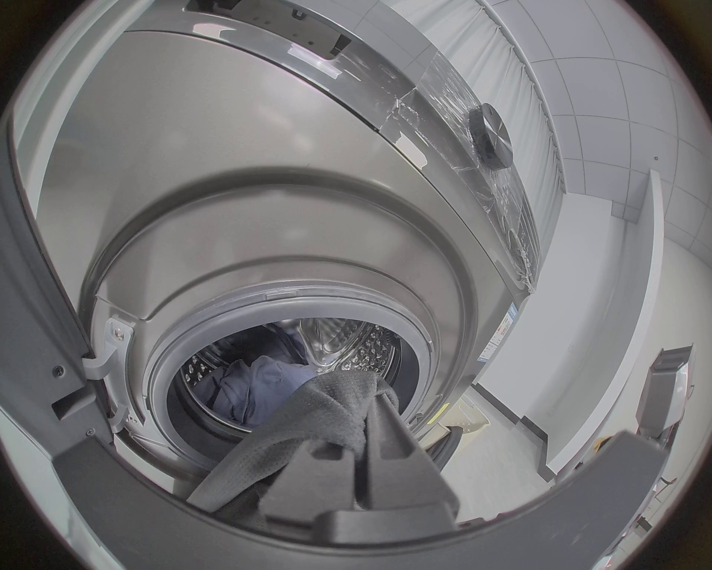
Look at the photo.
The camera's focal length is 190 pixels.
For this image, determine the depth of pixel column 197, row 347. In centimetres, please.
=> 10.2
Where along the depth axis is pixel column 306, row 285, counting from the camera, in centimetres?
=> 12.3
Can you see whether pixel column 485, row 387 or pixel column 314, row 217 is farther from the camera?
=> pixel column 485, row 387
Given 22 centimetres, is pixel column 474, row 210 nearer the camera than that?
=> yes
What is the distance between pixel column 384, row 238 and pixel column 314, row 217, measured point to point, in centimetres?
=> 5.3
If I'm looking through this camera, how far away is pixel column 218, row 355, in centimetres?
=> 40.9
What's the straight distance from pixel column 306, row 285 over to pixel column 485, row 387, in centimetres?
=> 252.8
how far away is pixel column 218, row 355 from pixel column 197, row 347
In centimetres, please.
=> 41.7
